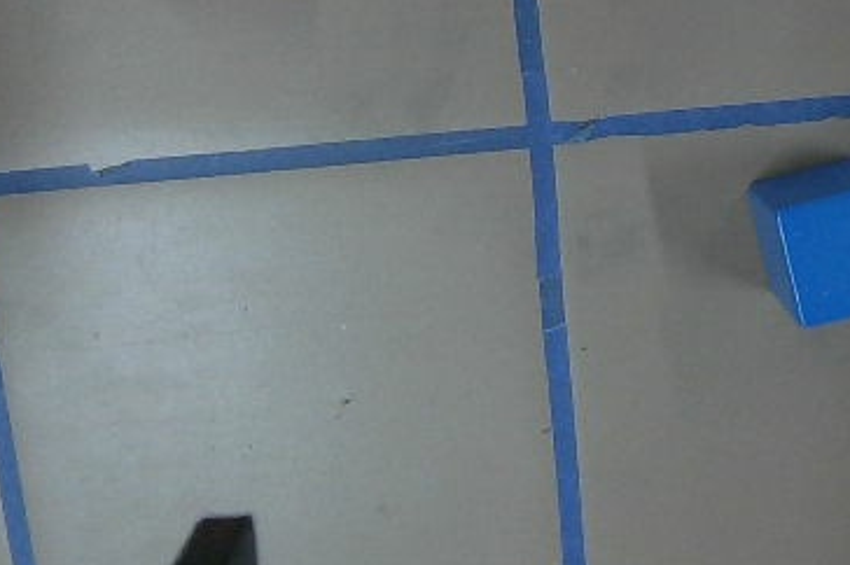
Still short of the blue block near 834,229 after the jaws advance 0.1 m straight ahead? yes
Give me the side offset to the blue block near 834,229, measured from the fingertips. right: 4.4 in
